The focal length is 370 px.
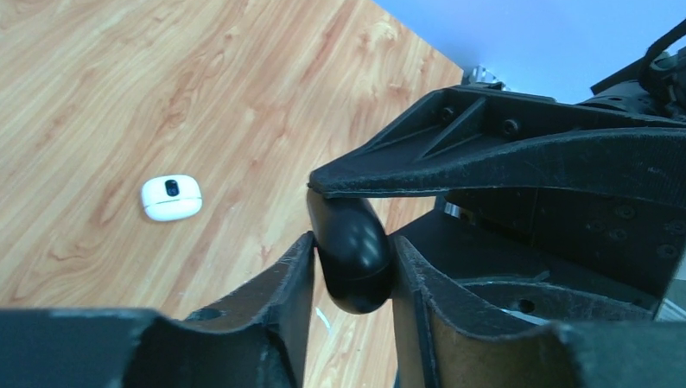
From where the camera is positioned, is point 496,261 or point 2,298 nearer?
point 496,261

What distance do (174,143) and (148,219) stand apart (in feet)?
0.298

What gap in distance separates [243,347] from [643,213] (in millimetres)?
141

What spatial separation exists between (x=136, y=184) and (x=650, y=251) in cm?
41.2

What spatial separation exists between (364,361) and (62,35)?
0.484 metres

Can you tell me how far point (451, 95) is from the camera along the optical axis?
0.157 meters

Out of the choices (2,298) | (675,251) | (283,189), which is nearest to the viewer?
(675,251)

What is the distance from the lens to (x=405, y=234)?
0.179m

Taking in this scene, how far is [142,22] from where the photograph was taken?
1.483 feet

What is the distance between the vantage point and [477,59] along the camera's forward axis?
0.757 m

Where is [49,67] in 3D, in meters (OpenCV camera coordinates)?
(-0.296, -0.128, 0.387)

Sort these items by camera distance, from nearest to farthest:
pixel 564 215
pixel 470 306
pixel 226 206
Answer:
pixel 470 306
pixel 564 215
pixel 226 206

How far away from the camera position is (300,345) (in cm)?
10.6

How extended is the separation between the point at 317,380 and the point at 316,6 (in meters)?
0.540

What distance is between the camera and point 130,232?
368 millimetres

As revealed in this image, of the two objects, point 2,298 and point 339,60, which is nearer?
point 2,298

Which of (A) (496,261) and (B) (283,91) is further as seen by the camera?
(B) (283,91)

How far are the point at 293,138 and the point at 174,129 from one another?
0.141 m

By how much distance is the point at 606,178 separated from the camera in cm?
11.5

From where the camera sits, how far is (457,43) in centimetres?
74.0

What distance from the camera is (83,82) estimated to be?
15.64 inches

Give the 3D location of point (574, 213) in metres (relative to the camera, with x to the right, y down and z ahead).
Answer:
(0.092, 0.008, 0.145)

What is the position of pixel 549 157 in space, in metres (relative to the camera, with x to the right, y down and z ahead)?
(0.067, -0.012, 0.118)
